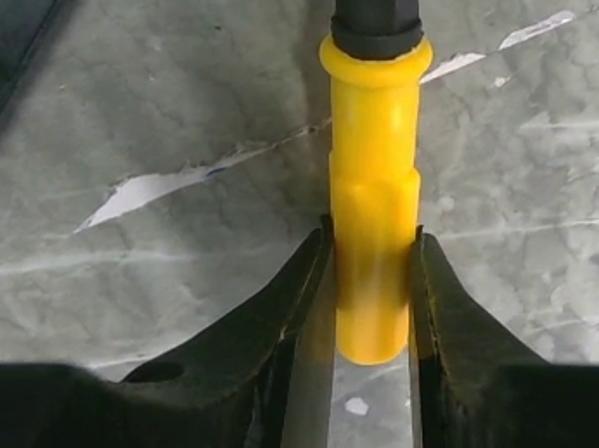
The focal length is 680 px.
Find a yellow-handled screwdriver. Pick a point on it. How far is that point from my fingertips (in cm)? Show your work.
Where the fingertips would meet: pixel (372, 248), depth ≈ 14.9 cm
Yellow-handled screwdriver: pixel (374, 54), depth ≈ 11.3 cm
Ahead = object depth − fingertip depth = 11.3 − 14.9 = -3.6 cm
Right of the fingertips ≈ 0.2 cm
Down from the fingertips ≈ -3.7 cm
Straight-line distance = √(ahead² + right² + down²) = √((-3.6)² + 0.2² + (-3.7)²) = 5.2 cm
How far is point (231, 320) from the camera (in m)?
0.094
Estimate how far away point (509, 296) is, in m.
0.184
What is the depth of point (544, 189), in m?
0.169
